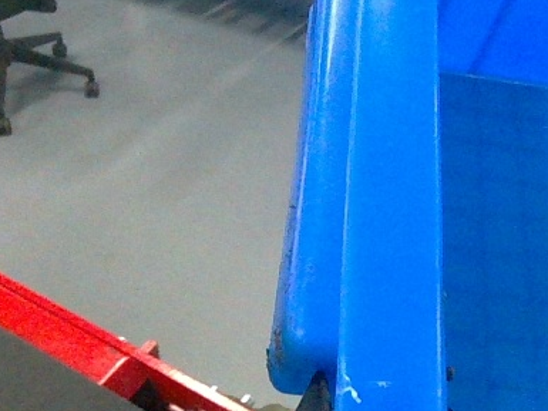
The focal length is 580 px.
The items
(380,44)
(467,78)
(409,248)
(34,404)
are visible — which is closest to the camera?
(409,248)

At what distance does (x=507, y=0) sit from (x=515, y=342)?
150mm

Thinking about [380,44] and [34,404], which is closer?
[380,44]

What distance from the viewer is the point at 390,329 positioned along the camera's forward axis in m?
0.08

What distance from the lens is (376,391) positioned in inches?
2.92

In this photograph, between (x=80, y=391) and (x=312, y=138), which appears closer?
(x=312, y=138)

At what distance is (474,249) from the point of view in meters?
0.27

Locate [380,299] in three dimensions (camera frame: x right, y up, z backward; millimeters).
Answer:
(15, -13, -80)

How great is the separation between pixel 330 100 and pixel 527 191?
0.667ft

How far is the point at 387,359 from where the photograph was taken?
0.250 feet

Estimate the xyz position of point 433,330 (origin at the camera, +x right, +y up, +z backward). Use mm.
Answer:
(22, -18, -78)

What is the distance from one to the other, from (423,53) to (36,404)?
1.223ft

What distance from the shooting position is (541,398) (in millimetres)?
226

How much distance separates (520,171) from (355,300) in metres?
0.24

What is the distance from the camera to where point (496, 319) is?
24.9 centimetres

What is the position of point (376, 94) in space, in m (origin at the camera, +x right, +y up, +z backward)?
(0.017, 0.019, -0.098)

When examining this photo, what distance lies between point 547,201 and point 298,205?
0.22 meters

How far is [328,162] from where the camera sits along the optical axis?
103mm

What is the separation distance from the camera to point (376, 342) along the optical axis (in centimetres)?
7.8

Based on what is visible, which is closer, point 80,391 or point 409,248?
point 409,248

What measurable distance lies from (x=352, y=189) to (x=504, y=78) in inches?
10.03

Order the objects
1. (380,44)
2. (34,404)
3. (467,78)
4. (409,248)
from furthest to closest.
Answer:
(34,404)
(467,78)
(380,44)
(409,248)

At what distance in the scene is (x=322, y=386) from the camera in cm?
8.0
